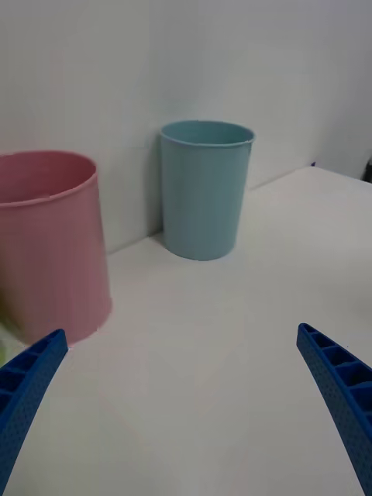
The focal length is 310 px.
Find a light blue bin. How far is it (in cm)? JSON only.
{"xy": [203, 176], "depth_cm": 48.1}
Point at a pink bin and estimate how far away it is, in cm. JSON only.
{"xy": [53, 259], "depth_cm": 33.6}
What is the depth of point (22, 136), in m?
0.39
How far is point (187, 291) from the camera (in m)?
0.52
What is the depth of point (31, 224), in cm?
29.9
